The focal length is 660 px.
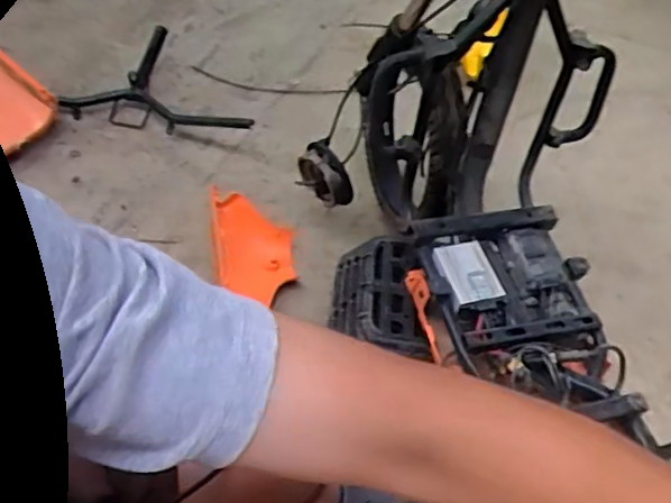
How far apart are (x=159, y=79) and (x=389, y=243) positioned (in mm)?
712

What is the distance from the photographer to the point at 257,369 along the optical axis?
0.872 ft

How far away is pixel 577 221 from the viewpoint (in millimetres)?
1367

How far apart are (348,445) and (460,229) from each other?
2.170 feet

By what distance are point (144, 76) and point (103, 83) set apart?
0.151 meters

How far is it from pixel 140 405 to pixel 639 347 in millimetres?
1153

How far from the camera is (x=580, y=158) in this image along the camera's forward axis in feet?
4.890

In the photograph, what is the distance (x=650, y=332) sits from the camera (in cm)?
122.7

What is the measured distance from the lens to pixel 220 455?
0.268 metres

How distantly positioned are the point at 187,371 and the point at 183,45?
132.0 cm

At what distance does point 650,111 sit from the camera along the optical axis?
1.532 m

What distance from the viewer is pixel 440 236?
0.904 meters

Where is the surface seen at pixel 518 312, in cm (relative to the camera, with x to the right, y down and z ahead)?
(25.4, 8.5, 90.9)

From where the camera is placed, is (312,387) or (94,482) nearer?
(312,387)

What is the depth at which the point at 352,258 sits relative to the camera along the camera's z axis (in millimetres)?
984

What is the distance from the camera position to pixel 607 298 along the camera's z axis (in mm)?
1229

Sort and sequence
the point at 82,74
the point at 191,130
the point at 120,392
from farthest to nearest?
the point at 82,74 → the point at 191,130 → the point at 120,392

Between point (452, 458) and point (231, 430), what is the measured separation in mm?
97

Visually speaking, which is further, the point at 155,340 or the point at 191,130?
the point at 191,130

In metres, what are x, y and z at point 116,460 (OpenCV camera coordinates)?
(-0.093, 0.088, 0.277)

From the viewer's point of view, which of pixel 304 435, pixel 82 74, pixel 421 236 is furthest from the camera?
pixel 82 74

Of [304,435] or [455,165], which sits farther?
[455,165]

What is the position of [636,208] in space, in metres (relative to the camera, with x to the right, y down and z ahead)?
(0.653, -0.094, 1.422)
